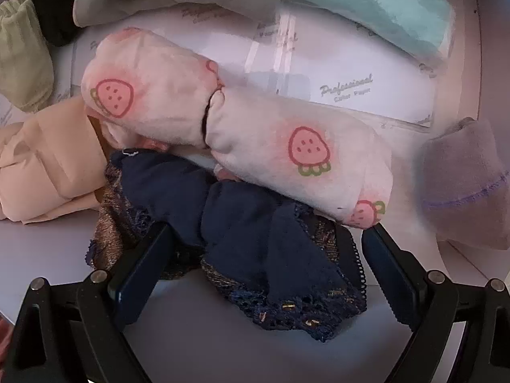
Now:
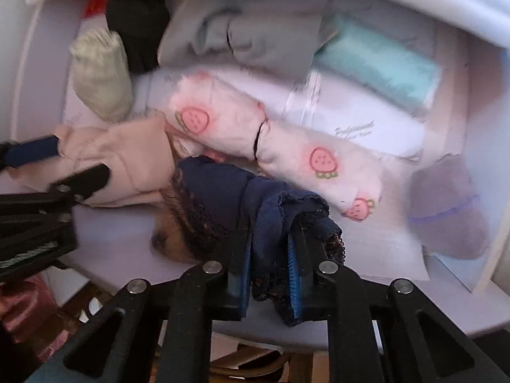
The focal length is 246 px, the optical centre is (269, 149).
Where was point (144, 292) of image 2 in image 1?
on the gripper
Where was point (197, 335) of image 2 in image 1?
on the gripper
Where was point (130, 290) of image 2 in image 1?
on the gripper
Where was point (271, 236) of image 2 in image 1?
moved
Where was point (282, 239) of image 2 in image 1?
moved
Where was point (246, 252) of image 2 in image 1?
on the gripper
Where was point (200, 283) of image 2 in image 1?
on the gripper
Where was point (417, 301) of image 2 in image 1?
on the gripper
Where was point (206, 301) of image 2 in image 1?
on the gripper
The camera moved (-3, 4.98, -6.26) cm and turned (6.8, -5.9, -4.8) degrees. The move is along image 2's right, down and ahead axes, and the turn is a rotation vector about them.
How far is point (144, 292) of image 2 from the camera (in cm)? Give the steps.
In image 1: it moves with the camera, so can't triangulate
Estimated depth ≈ 6.3 cm
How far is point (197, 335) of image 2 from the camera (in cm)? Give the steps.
In image 1: it moves with the camera, so can't triangulate
Estimated depth ≈ 4.8 cm
